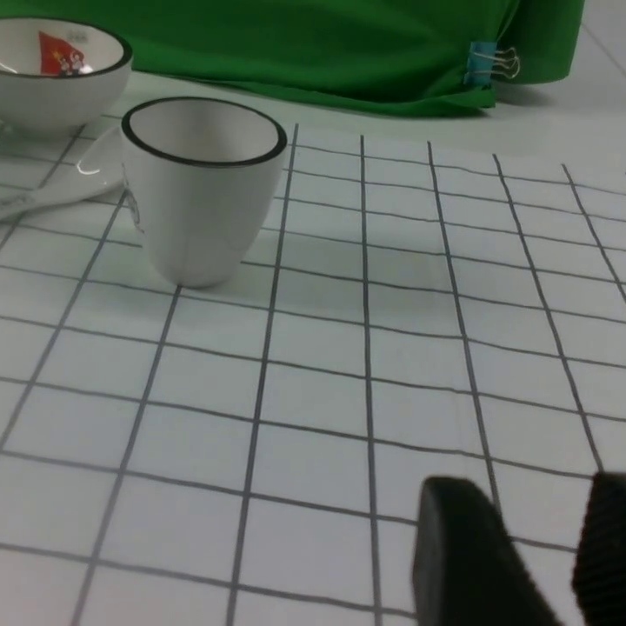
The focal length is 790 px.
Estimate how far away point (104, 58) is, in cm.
52.8
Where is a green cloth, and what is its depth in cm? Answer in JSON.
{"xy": [356, 55], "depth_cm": 61.4}
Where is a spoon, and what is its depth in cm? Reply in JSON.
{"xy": [94, 179], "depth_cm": 46.2}
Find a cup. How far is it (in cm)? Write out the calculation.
Position in the image: (202, 142)
Edge pixels: (204, 98), (204, 286)
Size in the image = 286 - 98 = 188 px
Physical size ~ 9.4 cm
Depth = focal length * physical size / size in the image = 790 * 9.4 / 188 = 39.5 cm
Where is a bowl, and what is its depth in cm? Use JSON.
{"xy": [55, 98], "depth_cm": 47.0}
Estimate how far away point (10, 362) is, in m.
0.342
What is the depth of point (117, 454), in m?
0.308
